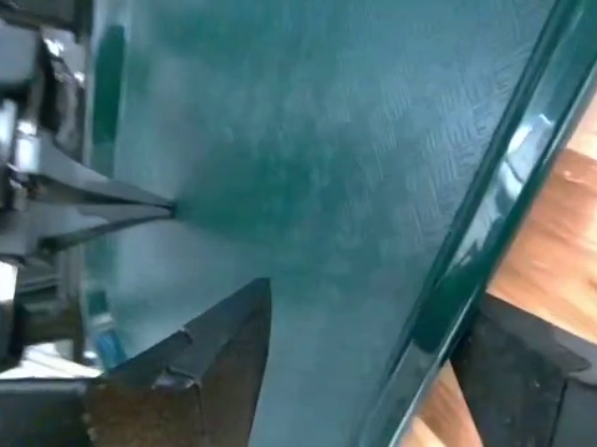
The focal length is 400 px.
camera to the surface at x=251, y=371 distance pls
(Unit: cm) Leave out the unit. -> 8.4
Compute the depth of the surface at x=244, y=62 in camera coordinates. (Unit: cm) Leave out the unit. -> 15.4
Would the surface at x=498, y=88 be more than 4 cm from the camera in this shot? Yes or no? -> Yes.
